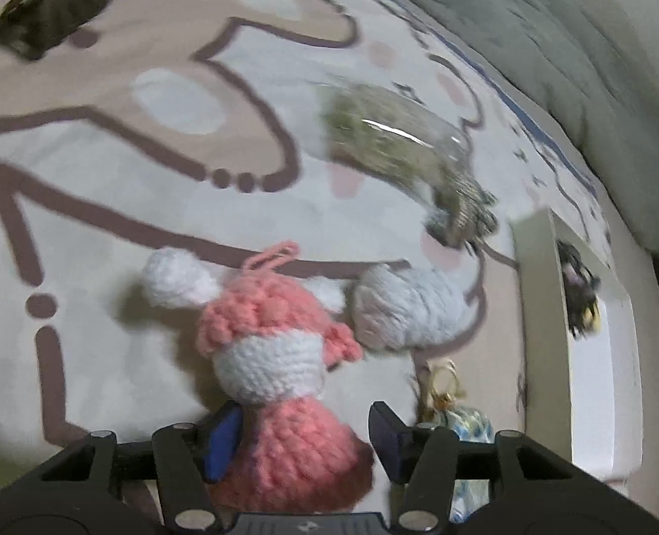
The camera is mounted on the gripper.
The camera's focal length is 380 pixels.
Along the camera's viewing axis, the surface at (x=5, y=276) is 12.1 centimetres out.
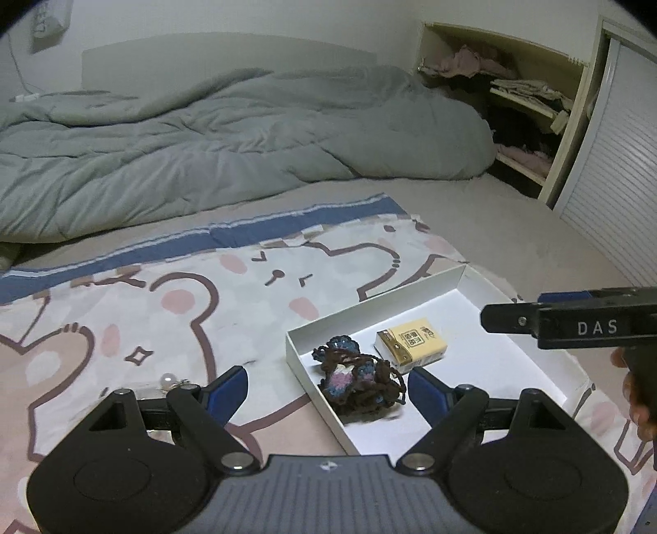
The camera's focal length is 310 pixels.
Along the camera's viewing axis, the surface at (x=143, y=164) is 49.2 centimetres out.
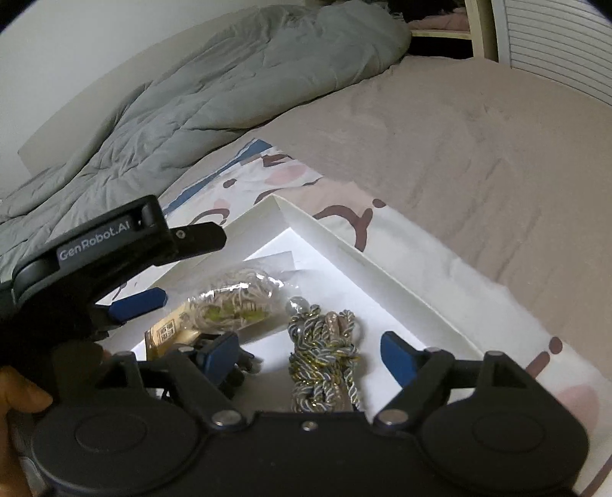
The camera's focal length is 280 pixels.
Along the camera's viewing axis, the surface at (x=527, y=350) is 14.7 centimetres out.
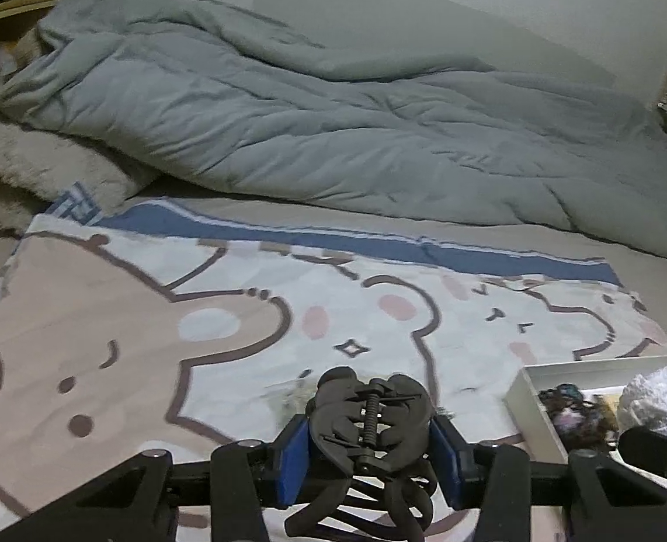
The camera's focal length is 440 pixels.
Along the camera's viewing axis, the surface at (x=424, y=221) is 75.4 centimetres out.
